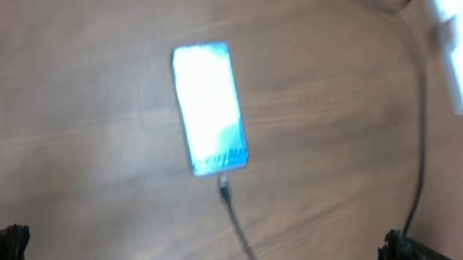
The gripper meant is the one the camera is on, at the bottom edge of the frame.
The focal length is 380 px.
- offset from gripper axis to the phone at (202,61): 1.0 centimeters to the left, 7.3 centimeters down
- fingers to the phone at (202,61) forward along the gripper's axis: 39.2 centimeters
